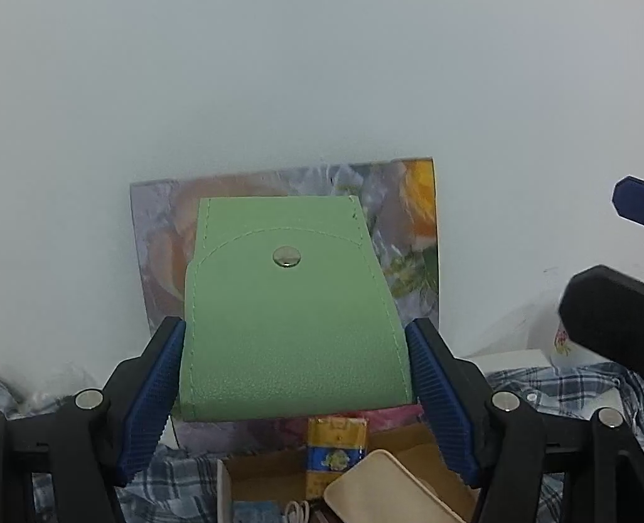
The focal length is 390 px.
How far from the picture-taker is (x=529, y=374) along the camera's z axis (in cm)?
42.8

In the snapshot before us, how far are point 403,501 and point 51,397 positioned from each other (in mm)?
372

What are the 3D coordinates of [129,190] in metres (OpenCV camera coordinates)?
(-0.181, -0.064, 0.326)

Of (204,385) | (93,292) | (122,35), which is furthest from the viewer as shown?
(93,292)

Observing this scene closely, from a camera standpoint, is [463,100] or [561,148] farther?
[561,148]

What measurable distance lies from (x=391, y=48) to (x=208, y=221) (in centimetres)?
30.4

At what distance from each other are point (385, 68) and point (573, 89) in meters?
0.298

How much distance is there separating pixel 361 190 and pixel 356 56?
13.4cm

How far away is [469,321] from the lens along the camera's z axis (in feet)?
1.638

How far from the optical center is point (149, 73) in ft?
0.976

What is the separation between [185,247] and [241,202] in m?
0.217

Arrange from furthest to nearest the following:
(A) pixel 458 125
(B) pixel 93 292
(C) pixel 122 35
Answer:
1. (A) pixel 458 125
2. (B) pixel 93 292
3. (C) pixel 122 35

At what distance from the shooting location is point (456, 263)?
0.456m

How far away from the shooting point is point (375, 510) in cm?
28.3

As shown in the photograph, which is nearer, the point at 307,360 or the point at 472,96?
the point at 307,360

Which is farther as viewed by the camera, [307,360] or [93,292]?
[93,292]

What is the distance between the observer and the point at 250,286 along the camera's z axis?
0.121 m

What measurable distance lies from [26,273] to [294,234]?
369 mm

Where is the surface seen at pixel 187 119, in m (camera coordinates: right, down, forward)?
(-0.124, -0.130, 0.323)

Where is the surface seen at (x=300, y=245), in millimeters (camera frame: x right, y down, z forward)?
(-7, -6, 135)

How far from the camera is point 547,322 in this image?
547mm

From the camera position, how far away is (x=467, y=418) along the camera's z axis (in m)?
0.072

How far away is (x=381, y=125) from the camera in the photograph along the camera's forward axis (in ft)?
1.212
